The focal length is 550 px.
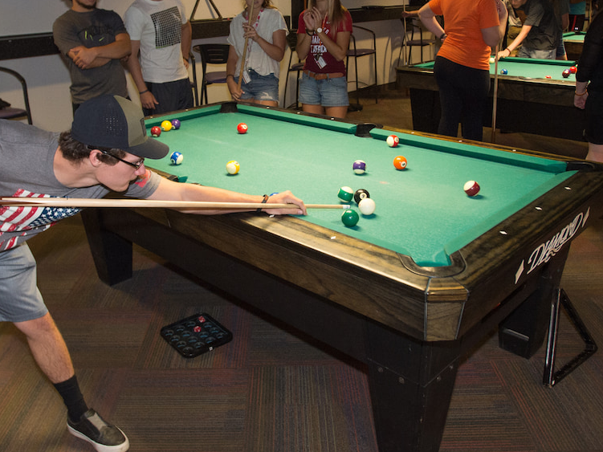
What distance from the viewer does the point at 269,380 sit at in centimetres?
234

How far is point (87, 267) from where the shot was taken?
10.7 feet

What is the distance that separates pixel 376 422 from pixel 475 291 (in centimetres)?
70

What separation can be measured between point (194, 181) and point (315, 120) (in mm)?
1026

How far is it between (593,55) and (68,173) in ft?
9.74

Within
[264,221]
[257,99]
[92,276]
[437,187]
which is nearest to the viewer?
[264,221]

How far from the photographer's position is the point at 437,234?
171 cm

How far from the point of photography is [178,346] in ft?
8.23

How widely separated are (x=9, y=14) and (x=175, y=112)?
8.09ft

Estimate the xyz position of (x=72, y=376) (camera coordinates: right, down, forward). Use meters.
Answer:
(-0.79, 0.50, 1.97)

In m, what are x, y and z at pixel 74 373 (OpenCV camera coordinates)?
(-0.80, 0.50, 2.00)

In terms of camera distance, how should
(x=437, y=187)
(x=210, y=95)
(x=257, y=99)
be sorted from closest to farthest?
(x=437, y=187) → (x=257, y=99) → (x=210, y=95)

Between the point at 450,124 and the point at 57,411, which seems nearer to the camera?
the point at 57,411

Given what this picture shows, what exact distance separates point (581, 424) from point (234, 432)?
1.24m

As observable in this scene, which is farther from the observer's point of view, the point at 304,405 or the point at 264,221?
the point at 304,405

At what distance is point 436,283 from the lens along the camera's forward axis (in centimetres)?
136

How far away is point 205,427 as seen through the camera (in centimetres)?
211

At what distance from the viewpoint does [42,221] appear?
66.8 inches

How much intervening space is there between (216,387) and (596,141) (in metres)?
2.65

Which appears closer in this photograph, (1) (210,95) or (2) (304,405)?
(2) (304,405)

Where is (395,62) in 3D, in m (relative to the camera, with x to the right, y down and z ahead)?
(1.46, -2.58, 8.43)

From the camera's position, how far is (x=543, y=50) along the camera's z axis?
536 cm

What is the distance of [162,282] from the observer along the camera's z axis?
10.2 feet
